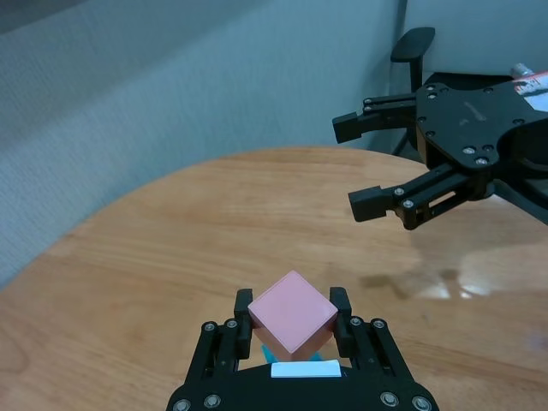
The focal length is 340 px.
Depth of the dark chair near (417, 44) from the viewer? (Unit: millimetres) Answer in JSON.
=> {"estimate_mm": 981}
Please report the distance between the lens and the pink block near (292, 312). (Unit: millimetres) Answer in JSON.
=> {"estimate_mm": 149}
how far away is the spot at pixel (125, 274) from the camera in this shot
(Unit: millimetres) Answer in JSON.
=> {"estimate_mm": 352}
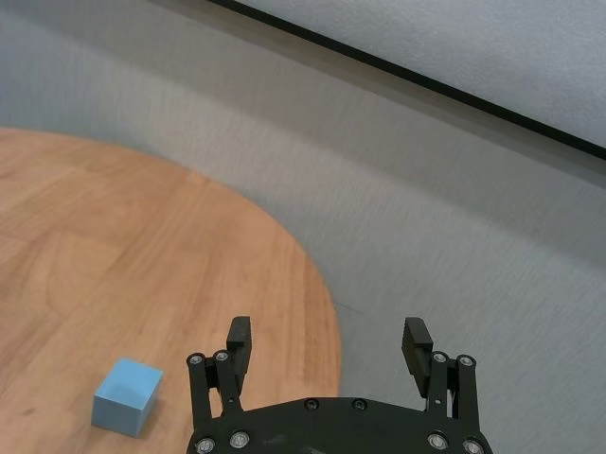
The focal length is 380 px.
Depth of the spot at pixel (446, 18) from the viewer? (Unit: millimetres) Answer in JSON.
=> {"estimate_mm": 422}
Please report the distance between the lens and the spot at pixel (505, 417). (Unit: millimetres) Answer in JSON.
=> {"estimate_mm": 624}
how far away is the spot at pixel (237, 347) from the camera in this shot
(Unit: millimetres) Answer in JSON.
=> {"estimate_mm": 151}
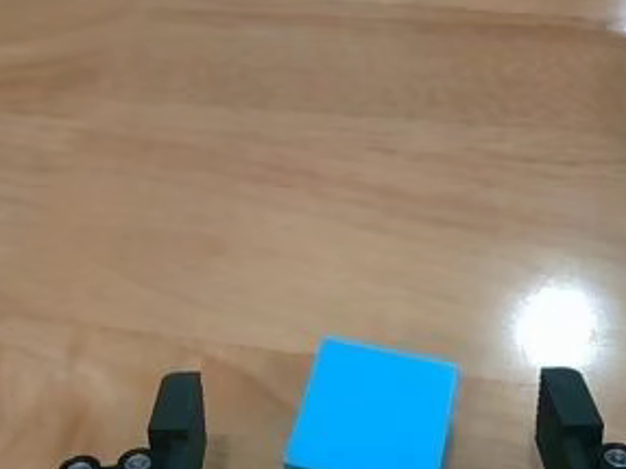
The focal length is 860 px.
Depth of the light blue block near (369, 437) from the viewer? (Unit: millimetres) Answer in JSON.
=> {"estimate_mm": 171}
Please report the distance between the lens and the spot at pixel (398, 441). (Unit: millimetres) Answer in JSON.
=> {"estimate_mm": 169}
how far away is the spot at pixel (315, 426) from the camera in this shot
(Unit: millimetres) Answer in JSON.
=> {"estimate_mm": 174}
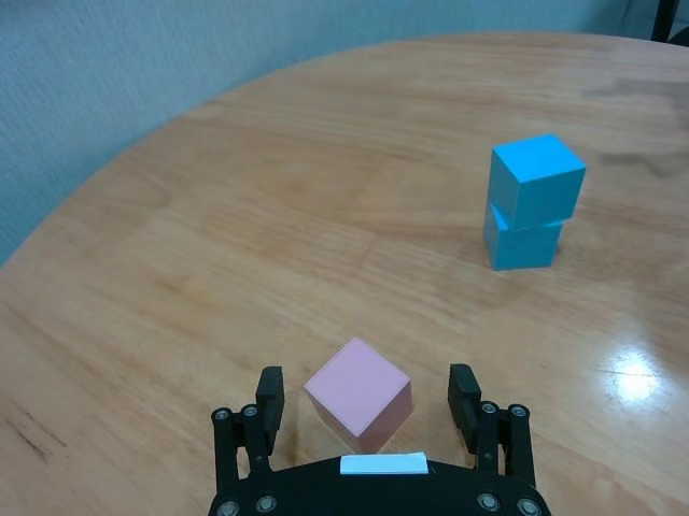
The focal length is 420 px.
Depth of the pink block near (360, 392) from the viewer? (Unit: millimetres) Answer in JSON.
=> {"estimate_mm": 160}
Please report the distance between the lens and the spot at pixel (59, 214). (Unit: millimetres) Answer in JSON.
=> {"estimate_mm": 340}
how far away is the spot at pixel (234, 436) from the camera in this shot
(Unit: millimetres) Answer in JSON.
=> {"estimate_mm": 138}
